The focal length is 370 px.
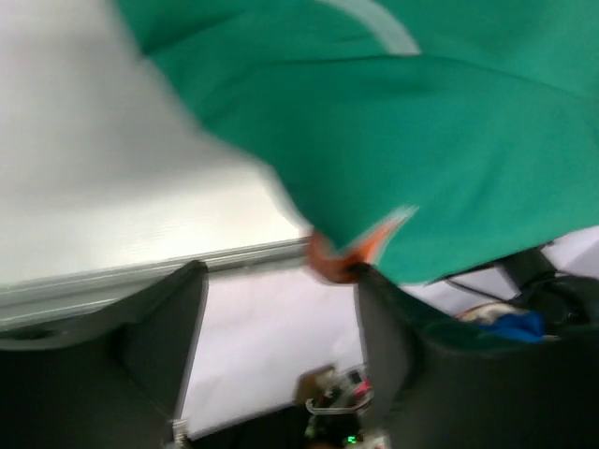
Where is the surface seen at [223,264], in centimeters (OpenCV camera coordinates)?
(-6.3, 3.3, 33.6)

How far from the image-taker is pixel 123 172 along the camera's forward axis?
0.730ft

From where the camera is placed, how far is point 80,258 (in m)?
0.268

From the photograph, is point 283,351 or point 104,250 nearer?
point 104,250

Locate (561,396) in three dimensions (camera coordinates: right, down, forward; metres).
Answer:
(0.029, 0.018, 0.039)

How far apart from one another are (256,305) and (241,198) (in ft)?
0.576

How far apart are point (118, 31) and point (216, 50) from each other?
0.044m

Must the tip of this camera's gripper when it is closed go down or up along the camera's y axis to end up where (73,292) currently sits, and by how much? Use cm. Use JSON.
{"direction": "down", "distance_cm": 3.5}

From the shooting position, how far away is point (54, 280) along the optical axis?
27.7 cm

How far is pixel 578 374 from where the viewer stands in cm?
3.6

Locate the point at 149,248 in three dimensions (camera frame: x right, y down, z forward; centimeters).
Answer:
(-11.1, 1.6, 28.5)

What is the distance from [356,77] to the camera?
0.582 ft

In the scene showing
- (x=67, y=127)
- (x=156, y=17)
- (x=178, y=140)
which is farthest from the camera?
(x=178, y=140)

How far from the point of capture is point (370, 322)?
0.118m

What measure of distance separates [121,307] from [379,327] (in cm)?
7.1

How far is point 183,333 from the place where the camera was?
0.120 meters

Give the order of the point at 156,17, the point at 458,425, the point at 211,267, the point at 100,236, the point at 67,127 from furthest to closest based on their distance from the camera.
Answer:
the point at 211,267 → the point at 100,236 → the point at 67,127 → the point at 156,17 → the point at 458,425

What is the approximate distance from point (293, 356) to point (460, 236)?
0.466 meters

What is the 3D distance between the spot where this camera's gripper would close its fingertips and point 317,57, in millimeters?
103

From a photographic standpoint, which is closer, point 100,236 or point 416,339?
point 416,339

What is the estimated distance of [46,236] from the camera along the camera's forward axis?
0.241 meters

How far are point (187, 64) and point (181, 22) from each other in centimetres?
1.7

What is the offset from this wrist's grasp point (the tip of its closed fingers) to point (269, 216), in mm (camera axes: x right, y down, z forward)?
(-14, -26, 154)

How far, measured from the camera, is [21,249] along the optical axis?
24.2cm

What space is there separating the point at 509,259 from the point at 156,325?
533mm

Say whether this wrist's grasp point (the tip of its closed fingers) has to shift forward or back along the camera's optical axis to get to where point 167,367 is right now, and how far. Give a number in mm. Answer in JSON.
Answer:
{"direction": "back", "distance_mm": 45}
